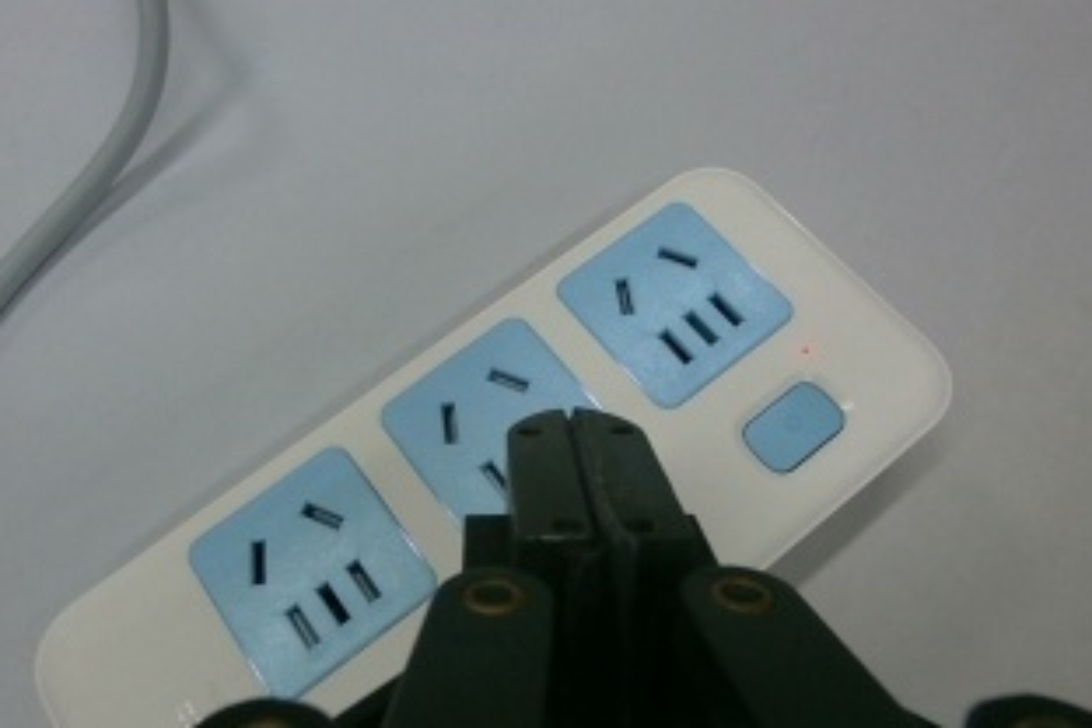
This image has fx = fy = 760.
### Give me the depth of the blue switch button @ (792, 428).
About 138 millimetres

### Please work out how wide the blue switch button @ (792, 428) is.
About 11 millimetres

